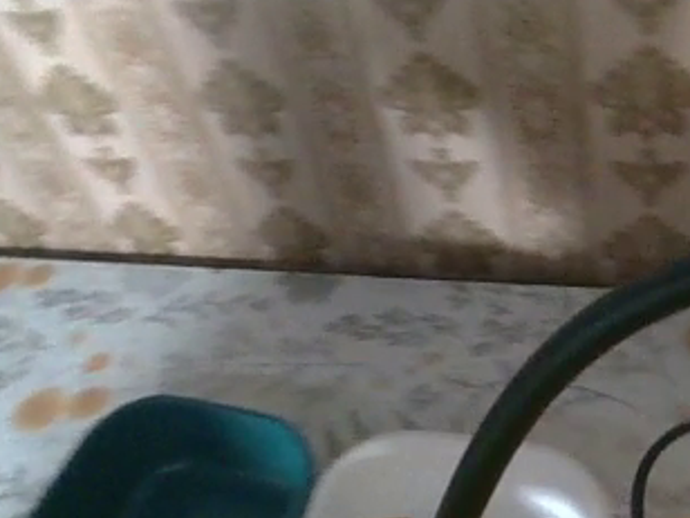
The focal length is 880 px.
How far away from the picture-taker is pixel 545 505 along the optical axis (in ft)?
1.66

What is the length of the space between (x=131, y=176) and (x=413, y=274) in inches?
9.61

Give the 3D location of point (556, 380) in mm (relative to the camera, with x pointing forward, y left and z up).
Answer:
(65, -16, -9)

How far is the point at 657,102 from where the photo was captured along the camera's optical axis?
52.8cm

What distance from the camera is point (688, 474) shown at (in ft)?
1.70

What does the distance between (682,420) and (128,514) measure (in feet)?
1.20

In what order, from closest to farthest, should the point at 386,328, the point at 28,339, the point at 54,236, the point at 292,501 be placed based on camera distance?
the point at 292,501 → the point at 386,328 → the point at 28,339 → the point at 54,236

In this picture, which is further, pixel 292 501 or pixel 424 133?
pixel 424 133

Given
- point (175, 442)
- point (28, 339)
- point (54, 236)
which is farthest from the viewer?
point (54, 236)

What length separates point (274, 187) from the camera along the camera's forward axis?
686 mm

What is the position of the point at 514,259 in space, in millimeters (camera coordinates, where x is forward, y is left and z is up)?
(665, -130, 0)

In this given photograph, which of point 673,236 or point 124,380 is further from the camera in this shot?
point 124,380

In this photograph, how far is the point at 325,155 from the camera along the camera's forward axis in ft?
2.12

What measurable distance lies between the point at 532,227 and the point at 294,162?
0.602 feet

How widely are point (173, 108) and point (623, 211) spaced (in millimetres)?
336

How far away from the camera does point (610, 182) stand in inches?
23.04

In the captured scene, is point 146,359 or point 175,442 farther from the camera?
point 146,359

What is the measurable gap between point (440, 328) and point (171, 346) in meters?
0.21

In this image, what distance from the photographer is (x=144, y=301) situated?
74.7cm

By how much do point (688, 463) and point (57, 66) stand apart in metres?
0.52

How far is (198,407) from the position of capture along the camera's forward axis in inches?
22.23

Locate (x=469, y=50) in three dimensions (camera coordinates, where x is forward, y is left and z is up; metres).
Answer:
(0.544, -0.078, 0.131)

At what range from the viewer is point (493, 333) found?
63.0cm
